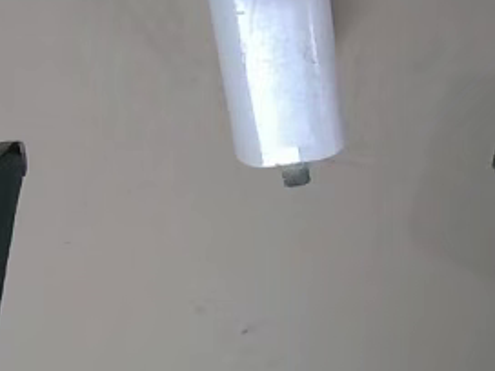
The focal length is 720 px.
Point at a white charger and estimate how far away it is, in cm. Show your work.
Position in the image: (273, 53)
Endpoints: (219, 50), (332, 29)
Apparent size = sqrt((332 - 219)**2 + (50 - 29)**2) = 115 px
Actual size ~ 2.1 cm
Depth = focal length * actual size / apparent size = 720 * 2.1 / 115 = 13.1 cm
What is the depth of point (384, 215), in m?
0.195
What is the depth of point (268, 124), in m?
0.142
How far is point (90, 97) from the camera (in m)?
0.176
